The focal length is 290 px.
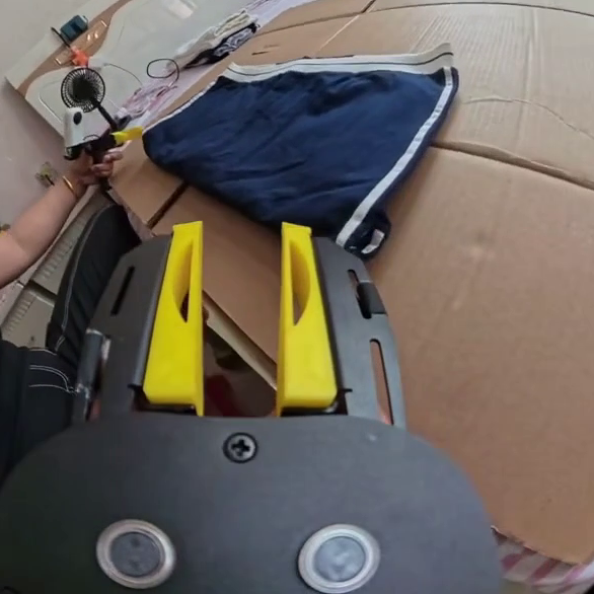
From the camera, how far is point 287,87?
38.1cm

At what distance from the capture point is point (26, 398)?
29.1 cm

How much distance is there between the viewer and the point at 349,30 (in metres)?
0.48

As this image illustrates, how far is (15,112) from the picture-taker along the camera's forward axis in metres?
0.77

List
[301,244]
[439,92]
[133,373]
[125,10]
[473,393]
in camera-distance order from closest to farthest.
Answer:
[133,373] < [301,244] < [473,393] < [439,92] < [125,10]

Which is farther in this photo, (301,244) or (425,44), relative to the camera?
(425,44)

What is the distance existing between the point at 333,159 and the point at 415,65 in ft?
0.71

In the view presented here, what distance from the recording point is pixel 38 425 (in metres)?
0.28

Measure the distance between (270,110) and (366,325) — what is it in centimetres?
40.8

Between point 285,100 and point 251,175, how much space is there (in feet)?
0.57

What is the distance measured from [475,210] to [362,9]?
0.76 m

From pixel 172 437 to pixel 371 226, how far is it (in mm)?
209

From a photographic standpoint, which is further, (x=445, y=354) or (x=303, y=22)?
(x=303, y=22)

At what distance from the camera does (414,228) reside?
0.23 metres

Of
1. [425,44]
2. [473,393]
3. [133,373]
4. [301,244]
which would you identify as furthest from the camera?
[425,44]

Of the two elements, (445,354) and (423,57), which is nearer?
(445,354)

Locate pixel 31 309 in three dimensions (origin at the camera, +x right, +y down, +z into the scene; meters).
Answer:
(-1.191, 0.138, 0.951)

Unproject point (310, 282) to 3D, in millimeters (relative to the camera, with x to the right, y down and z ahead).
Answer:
(4, -5, 93)

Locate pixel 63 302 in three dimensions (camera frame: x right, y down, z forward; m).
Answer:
(-0.524, 0.043, 0.513)

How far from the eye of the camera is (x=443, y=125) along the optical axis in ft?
0.85

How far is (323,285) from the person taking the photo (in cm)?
9.3

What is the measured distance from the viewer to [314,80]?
35.3 cm

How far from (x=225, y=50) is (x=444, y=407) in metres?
1.30
